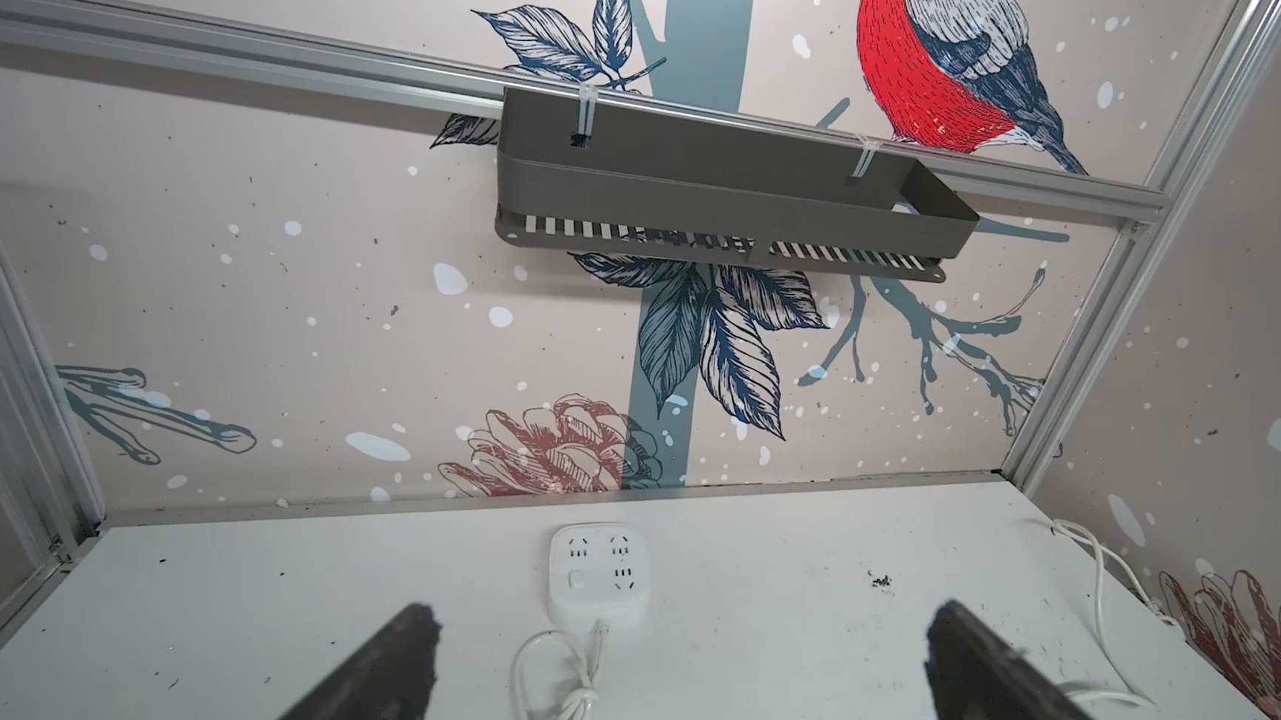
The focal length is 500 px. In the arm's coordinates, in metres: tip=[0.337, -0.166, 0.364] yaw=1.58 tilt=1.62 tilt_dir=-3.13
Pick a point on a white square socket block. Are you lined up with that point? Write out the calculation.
White square socket block: at (598, 572)
Spot straight below the gripper: below the image
Offset right in the image ≈ -0.020 m
Offset up in the image ≈ 0.297 m
Image right, in the arm's axes = (cos(yaw), sin(yaw)) = (cos(1.58), sin(1.58)) = (-0.009, 1.000)
Image up, in the arm's axes = (-sin(yaw), cos(yaw)) = (-1.000, -0.009)
Move = offset right · image right + offset up · image up = -0.020 · (-0.009, 1.000) + 0.297 · (-1.000, -0.009) = (-0.297, -0.023) m
Goal = tip + move = (0.337, -0.166) + (-0.297, -0.023) = (0.040, -0.189) m
Length of the move = √((-0.297)² + (-0.023)²) = 0.298 m
Lined up (within 0.02 m)? 0.298 ≥ 0.02, so no
